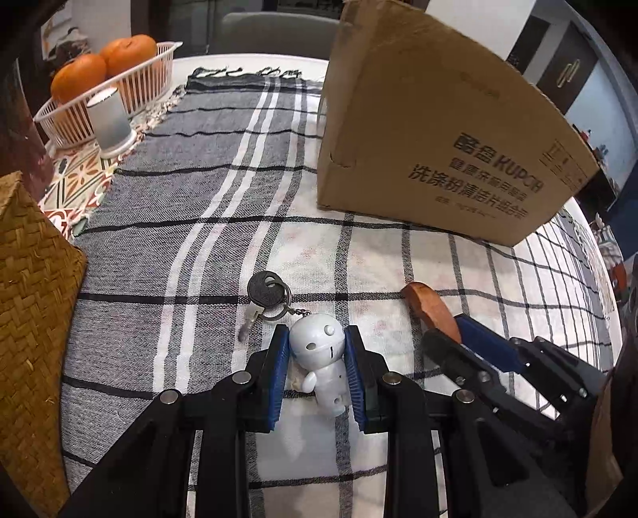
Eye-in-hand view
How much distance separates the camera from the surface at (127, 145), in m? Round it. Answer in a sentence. Relative to the camera, the surface at (127, 145) sits at a depth of 0.18 meters.
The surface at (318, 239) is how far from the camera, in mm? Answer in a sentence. Along the camera's viewing axis, the surface at (318, 239) is 169 millimeters out.
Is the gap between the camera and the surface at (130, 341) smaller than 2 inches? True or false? False
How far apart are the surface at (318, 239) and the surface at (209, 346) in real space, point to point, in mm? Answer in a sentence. In the real scene, the surface at (318, 239) and the surface at (209, 346) are separated by 100 millimeters, point to point.
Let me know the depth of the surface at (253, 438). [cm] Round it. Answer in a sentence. The distance from the camera to the surface at (253, 438) is 11 centimeters.
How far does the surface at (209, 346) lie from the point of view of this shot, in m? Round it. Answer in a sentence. The distance between the lens and the surface at (209, 346) is 0.12 meters.
